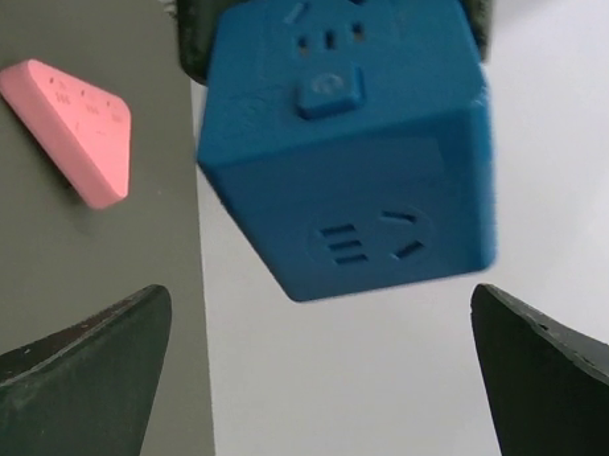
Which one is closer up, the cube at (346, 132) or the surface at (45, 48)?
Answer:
The cube at (346, 132)
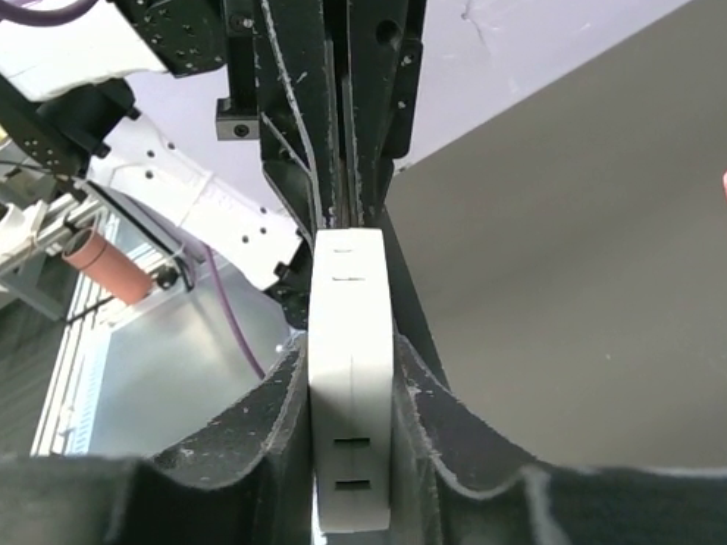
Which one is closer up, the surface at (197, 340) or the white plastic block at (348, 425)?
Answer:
The white plastic block at (348, 425)
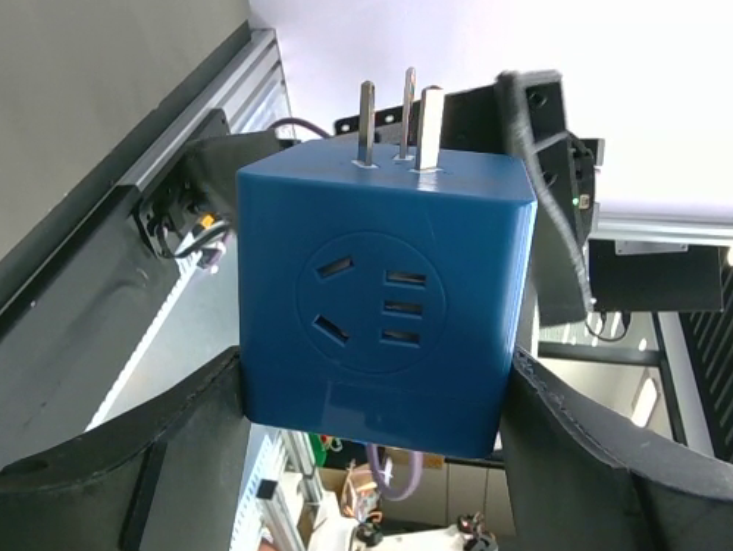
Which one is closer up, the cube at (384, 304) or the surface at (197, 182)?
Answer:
The cube at (384, 304)
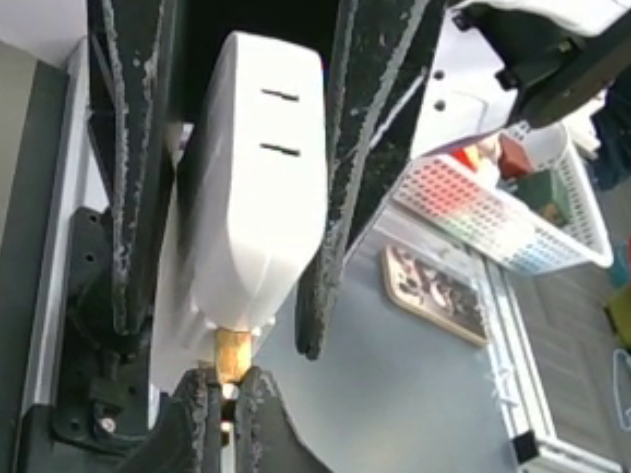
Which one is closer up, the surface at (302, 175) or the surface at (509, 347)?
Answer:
The surface at (302, 175)
